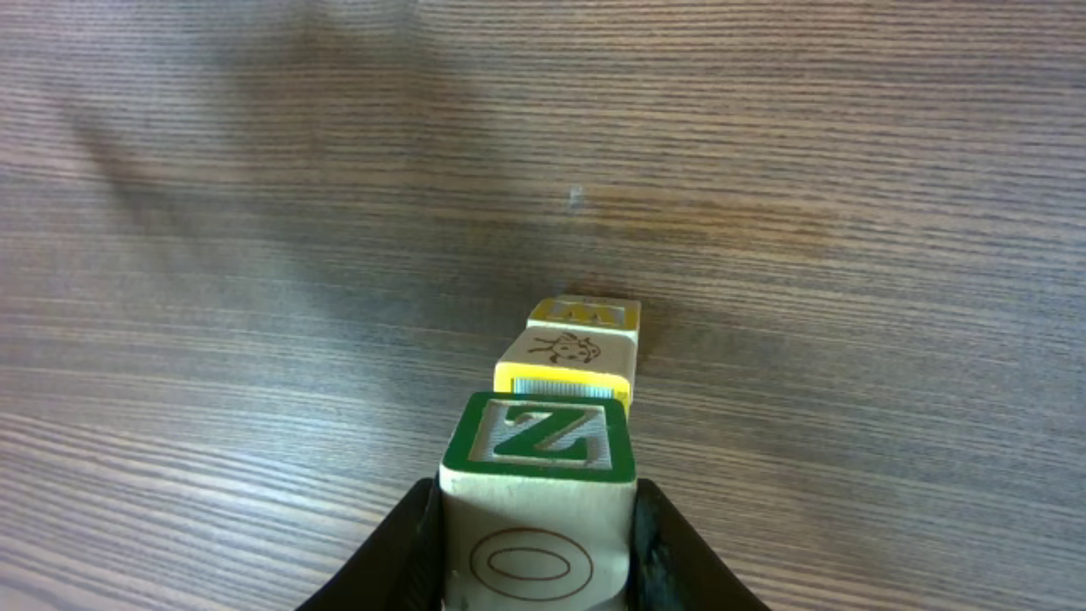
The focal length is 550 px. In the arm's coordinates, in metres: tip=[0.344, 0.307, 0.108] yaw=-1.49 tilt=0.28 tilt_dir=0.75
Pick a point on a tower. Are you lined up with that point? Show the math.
Tower: pixel (569, 360)
Where the gripper would land: (536, 505)
Offset right in the image ≈ 0.001 m
Offset up in the image ≈ 0.016 m
Image right, in the arm's axes = (cos(yaw), sin(yaw)) = (cos(-1.49), sin(-1.49)) = (0.081, -0.997)
Image up, in the arm's axes = (-sin(yaw), cos(yaw)) = (0.997, 0.081)
Move = offset right × image right + offset up × image up = 0.001 × (0.081, -0.997) + 0.016 × (0.997, 0.081) = (0.016, 0.000) m
Target = tip + move = (0.344, 0.307) + (0.016, 0.000) = (0.360, 0.307) m
Length of the move = √(0.016² + 0.000²) = 0.016 m
Lined up (within 0.02 m)? 0.016 < 0.02, so yes
